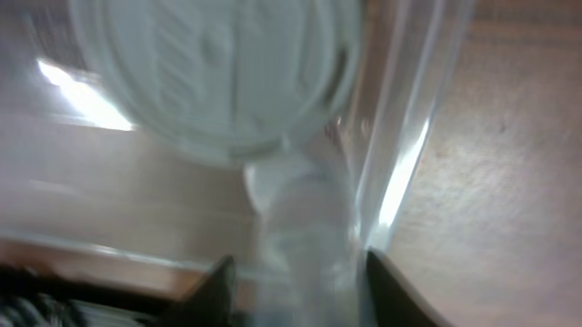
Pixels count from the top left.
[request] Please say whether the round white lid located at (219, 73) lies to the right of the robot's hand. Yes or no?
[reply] No.
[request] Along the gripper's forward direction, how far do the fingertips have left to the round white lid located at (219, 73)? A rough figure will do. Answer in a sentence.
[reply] Moving straight along its axis, the tool tip reaches the level of the round white lid located at (219, 73) after 12 centimeters.
